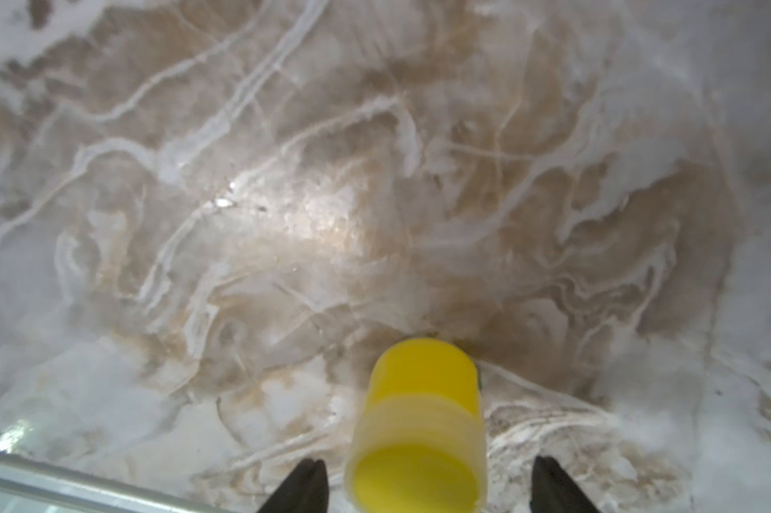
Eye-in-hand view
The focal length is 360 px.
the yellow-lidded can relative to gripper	0.1 inches to the left, 0.6 inches up and 0.3 inches back
